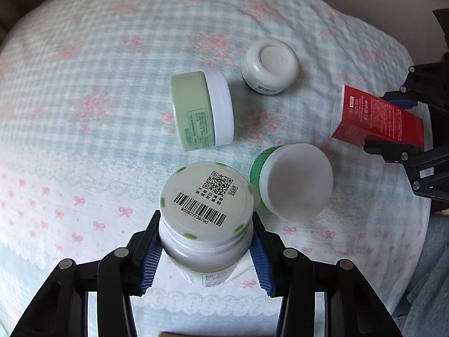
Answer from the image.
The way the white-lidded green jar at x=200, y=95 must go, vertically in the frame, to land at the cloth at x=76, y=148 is down.
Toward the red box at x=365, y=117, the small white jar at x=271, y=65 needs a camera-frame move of 10.8 cm right, 5.2 cm down and 2.0 cm back.
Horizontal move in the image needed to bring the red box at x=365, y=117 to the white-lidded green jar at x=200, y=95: left.
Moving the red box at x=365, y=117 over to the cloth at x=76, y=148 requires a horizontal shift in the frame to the left.
